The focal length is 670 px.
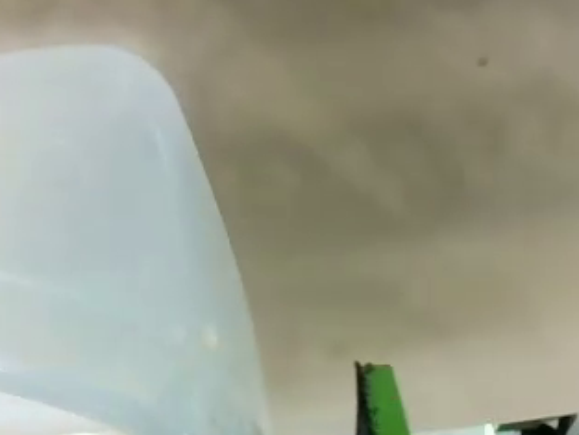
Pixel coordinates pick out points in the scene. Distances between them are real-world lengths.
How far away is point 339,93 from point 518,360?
0.14 metres

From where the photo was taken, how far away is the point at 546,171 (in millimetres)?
173

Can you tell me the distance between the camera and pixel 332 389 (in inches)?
9.52

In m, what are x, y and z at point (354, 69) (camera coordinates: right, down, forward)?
(0.015, -0.034, 0.150)

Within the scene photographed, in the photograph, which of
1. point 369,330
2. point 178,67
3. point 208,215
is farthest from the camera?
point 369,330

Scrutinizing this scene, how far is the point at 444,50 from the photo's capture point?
147mm

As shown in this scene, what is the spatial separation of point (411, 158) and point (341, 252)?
37mm

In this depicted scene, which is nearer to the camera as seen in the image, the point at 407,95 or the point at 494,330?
the point at 407,95

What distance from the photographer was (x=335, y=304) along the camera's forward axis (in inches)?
8.19

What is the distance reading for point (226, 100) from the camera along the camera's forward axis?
15.4 cm

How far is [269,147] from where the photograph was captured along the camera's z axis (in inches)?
6.48

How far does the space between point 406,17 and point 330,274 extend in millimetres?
84

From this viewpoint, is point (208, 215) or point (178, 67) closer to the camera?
point (178, 67)

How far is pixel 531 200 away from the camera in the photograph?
0.18m

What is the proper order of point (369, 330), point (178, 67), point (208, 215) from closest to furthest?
point (178, 67) < point (208, 215) < point (369, 330)

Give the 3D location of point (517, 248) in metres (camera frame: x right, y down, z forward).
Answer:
(0.068, 0.009, 0.193)

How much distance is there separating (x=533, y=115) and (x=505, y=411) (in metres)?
0.15

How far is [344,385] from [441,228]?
8.3 cm

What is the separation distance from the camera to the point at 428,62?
0.15 metres

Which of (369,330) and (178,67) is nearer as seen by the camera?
(178,67)

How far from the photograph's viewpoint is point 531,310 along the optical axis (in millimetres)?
214

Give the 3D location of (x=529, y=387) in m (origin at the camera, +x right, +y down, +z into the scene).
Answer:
(0.096, 0.066, 0.249)
